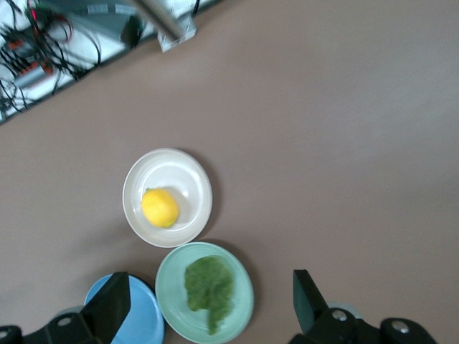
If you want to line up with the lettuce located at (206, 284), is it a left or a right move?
Left.
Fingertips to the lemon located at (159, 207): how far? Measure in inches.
Approx. 15.0 inches.
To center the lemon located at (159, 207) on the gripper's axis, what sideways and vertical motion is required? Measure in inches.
Left by 4.8 inches and down by 1.8 inches.
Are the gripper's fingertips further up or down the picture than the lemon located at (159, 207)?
Down.
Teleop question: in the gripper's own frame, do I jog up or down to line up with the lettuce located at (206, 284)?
Down.
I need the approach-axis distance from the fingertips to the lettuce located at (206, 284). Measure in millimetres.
Approx. 356 millimetres.
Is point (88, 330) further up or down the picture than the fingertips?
Down.
